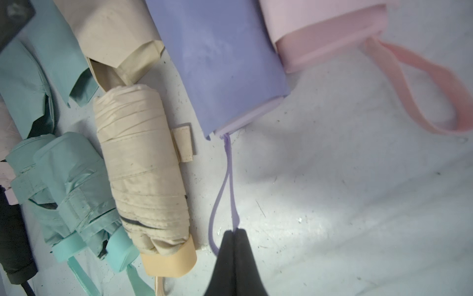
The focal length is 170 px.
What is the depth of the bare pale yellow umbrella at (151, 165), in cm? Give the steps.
True size ≈ 15.2 cm
Edges: (131, 86), (180, 276)
Size in pixels = sqrt((180 - 131)^2 + (276 - 86)^2) = 196 px
Distance = focal length * true size / size in pixels = 170 * 15.2 / 196 = 13.2 cm
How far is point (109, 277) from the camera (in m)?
0.23
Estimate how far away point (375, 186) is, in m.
0.11
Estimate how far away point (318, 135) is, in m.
0.12
